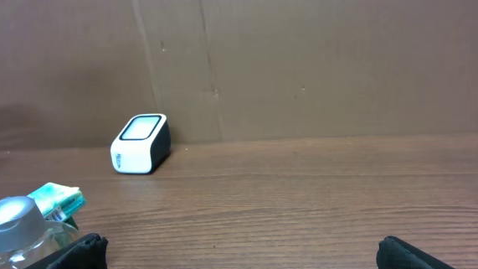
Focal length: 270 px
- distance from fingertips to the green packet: 272 millimeters
